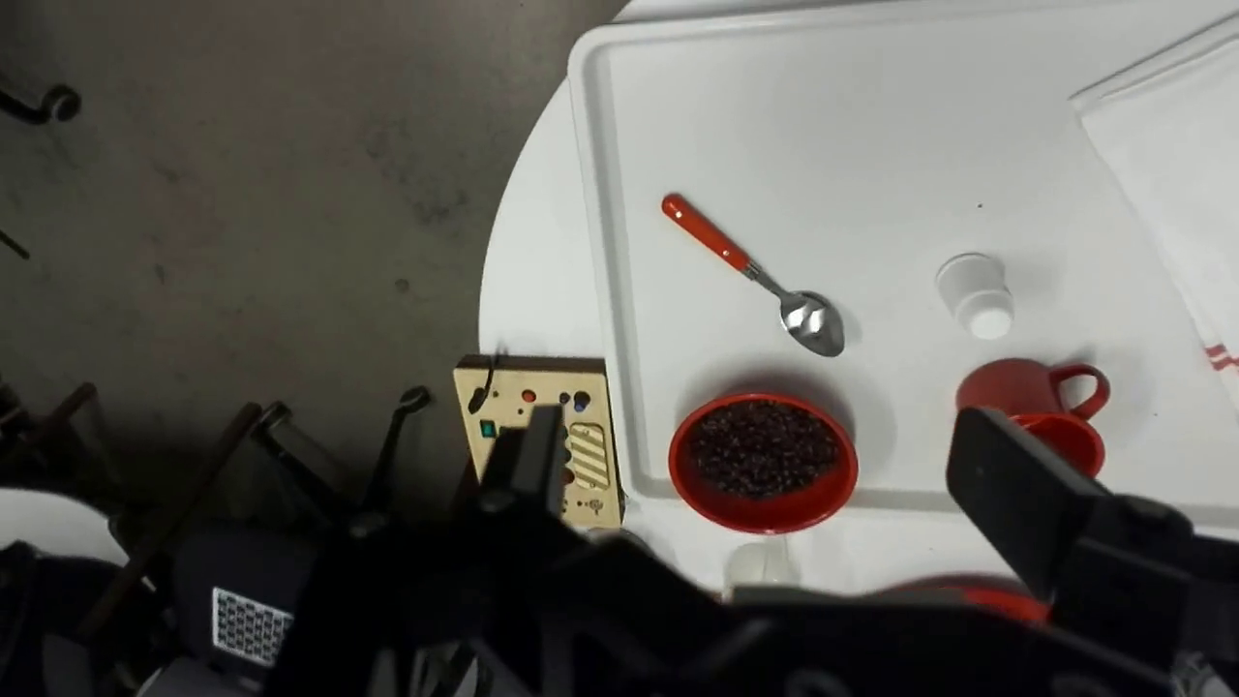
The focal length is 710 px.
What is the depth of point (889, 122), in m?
0.524
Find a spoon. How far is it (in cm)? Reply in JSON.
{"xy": [806, 311], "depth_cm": 61.3}
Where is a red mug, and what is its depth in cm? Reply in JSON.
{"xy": [1012, 385], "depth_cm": 57.0}
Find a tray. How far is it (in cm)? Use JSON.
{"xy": [862, 132], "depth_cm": 53.3}
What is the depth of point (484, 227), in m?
1.626
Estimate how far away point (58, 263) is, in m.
1.919
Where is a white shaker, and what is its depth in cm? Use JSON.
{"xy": [970, 282], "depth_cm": 53.2}
